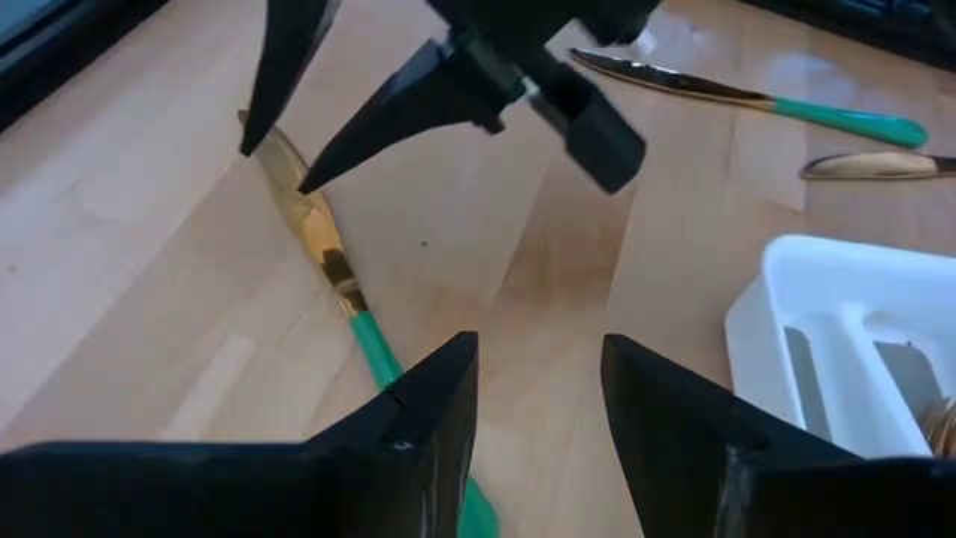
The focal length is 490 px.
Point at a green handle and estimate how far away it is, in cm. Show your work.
Position in the image: (891, 129)
Opposite edges: (776, 100), (926, 138)
Size in the image = √((926 - 776)² + (138 - 100)²) = 155 px
Real size ≈ 9.8 cm
Depth = focal length · real size / size in the image = 490 · 9.8 / 155 = 31.0 cm
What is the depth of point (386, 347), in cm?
19.4
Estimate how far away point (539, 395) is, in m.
0.196
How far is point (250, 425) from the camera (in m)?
0.176
